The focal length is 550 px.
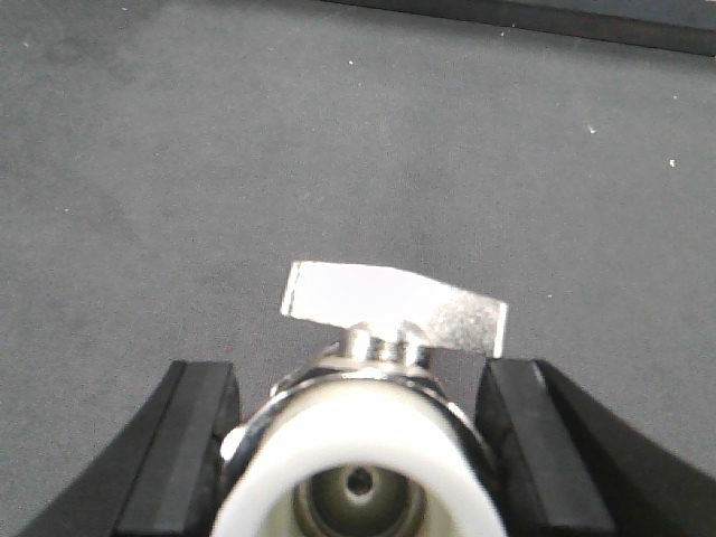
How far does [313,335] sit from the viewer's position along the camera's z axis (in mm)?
511

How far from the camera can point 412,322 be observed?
145 millimetres

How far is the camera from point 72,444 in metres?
0.445

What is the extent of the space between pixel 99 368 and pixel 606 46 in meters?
0.752

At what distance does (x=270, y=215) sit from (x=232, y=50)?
0.283m

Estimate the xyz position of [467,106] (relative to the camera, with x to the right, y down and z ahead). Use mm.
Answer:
(139, -182, 702)

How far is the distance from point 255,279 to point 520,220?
11.42 inches

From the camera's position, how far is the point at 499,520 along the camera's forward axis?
8.6cm

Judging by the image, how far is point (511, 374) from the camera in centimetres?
10.6

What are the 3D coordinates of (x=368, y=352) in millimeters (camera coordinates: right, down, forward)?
(2, 22, 119)

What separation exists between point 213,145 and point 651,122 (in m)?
0.540

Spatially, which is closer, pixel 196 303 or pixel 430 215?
pixel 196 303

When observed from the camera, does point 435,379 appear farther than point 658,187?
No

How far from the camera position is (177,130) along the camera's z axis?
0.649m

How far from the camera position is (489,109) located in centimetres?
70.1

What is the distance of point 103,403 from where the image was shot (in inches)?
18.35

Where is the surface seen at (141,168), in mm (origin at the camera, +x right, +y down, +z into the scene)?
(-237, -91, 612)

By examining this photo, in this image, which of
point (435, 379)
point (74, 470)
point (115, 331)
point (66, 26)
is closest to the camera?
point (435, 379)

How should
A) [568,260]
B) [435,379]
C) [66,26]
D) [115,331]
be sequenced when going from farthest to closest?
[66,26] > [568,260] > [115,331] > [435,379]

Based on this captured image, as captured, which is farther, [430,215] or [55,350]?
[430,215]

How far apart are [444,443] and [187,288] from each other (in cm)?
48.0

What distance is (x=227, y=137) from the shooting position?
0.648 meters
